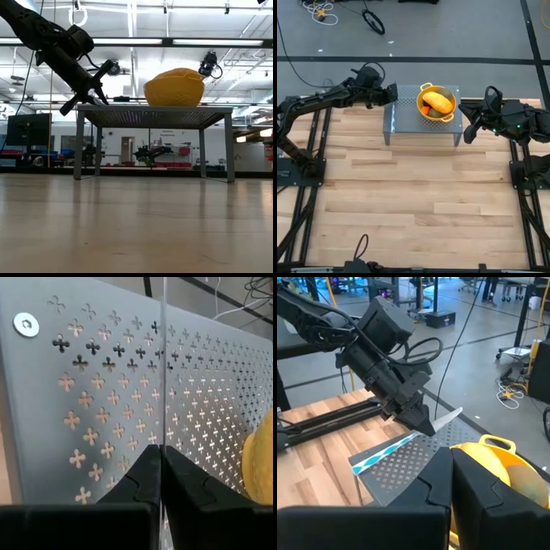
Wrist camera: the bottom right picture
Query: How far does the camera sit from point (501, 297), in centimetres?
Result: 649.3 cm
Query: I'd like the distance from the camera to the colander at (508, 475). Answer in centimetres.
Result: 27.3 cm
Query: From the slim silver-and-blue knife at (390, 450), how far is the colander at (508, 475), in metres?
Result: 0.229 m
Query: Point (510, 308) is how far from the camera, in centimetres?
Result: 571.8 cm
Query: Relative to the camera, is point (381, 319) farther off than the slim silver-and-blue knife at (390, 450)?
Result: No
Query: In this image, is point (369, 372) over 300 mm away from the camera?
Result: Yes
